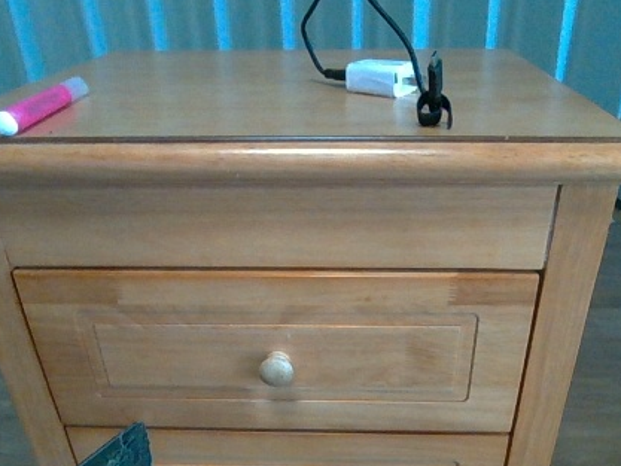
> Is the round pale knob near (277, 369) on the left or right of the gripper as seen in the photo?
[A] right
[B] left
[B]
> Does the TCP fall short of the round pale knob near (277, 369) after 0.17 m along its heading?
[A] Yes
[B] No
[A]
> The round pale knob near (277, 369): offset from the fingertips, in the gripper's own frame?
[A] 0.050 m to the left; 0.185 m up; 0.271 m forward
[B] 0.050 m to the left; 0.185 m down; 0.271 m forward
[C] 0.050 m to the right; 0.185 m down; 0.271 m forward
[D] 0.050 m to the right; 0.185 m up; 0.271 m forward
[B]
